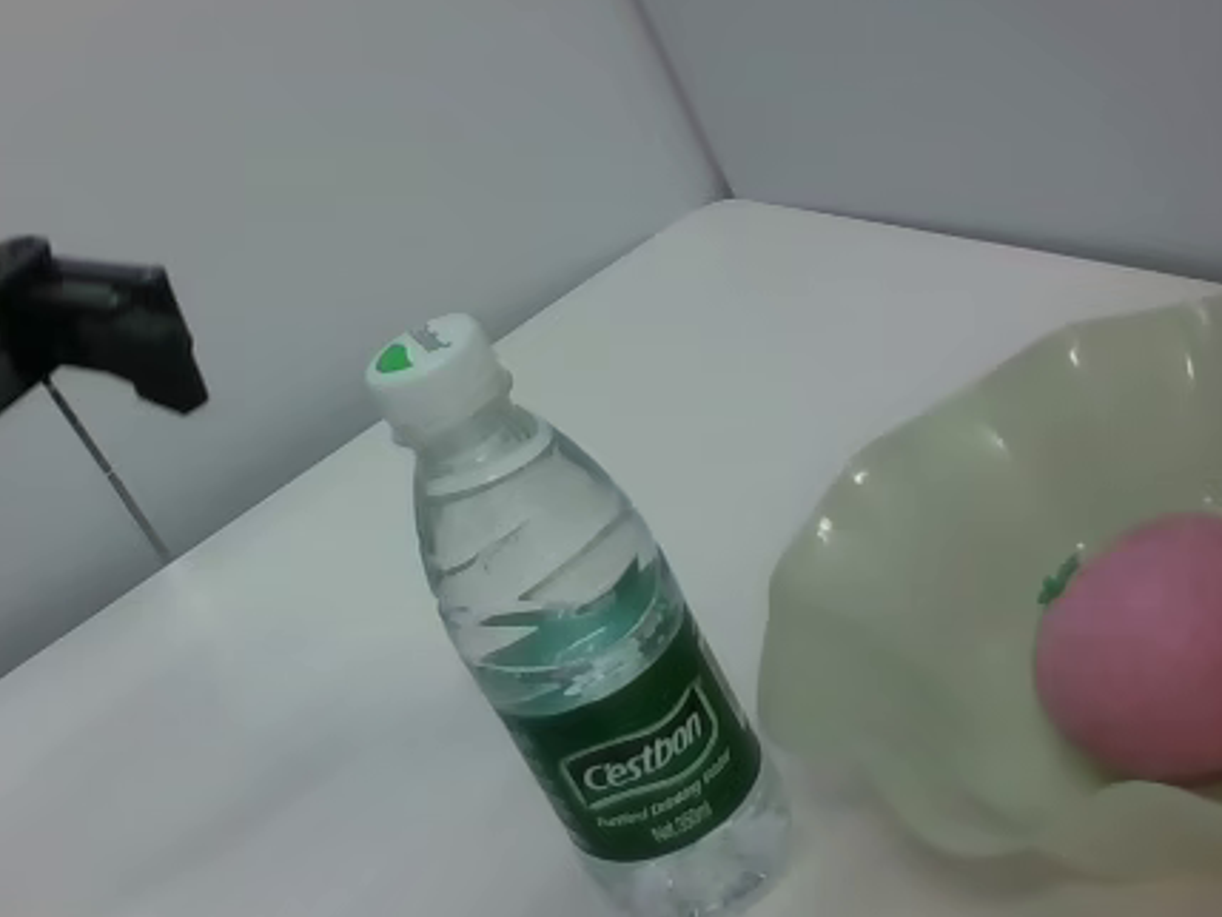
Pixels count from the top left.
Measure longest side of the bottle at (602,645). [centimeters] Roughly is fine. If it isn't there, say NOT_FOUND.
Answer: 18cm
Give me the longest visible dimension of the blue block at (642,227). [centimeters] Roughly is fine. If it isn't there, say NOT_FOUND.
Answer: NOT_FOUND
